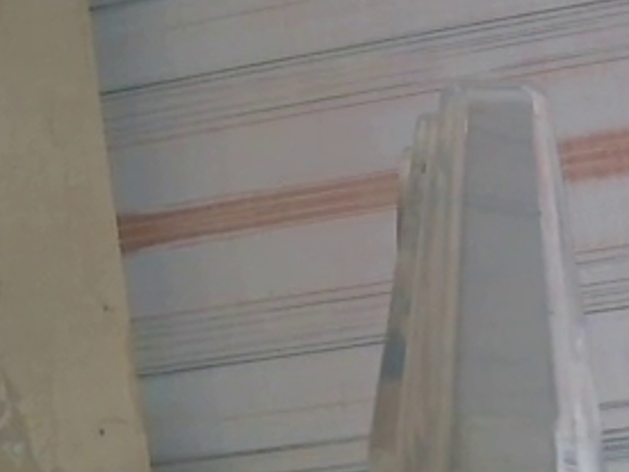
Input: Compute the depth of the point at 468,176 in camera coordinates.
Output: 9.2cm.
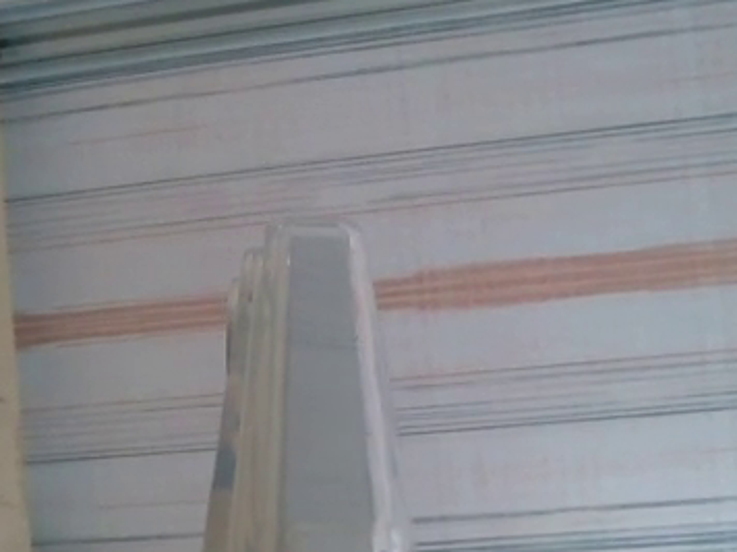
Input: Compute the depth of the point at 392,46 in camera coordinates.
Output: 71.5cm.
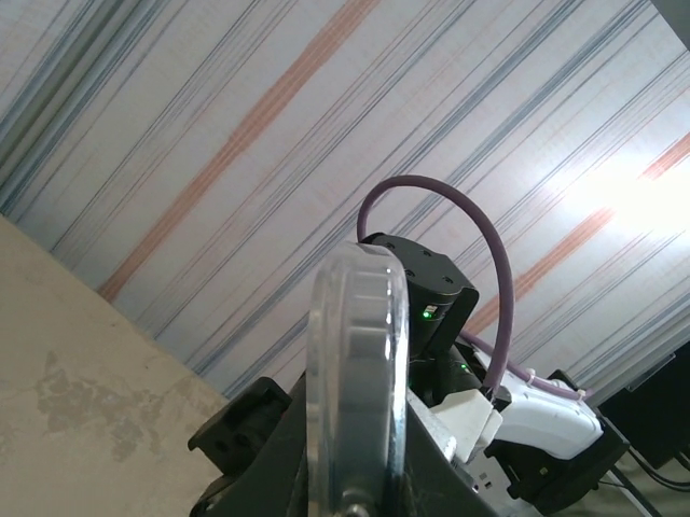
Input: Compute the depth of the point at 325,84 in camera coordinates.
Output: 66.8cm.
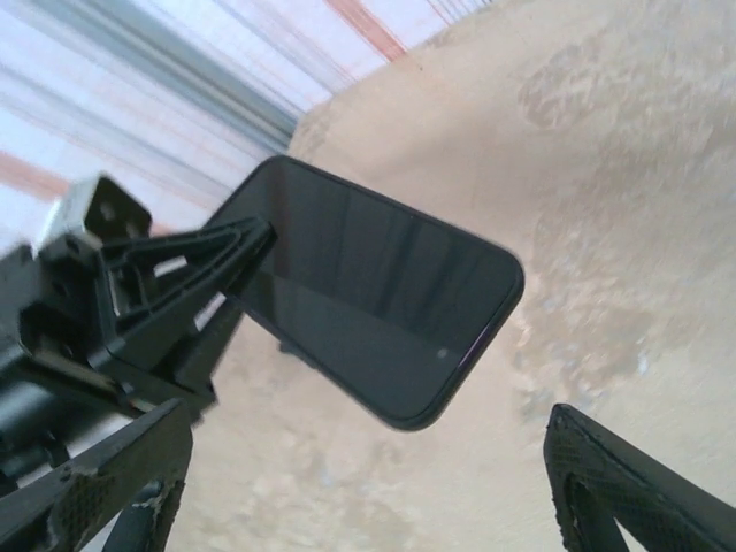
Input: Compute the depth of the point at 209,451 in camera coordinates.
Output: 54.8cm.
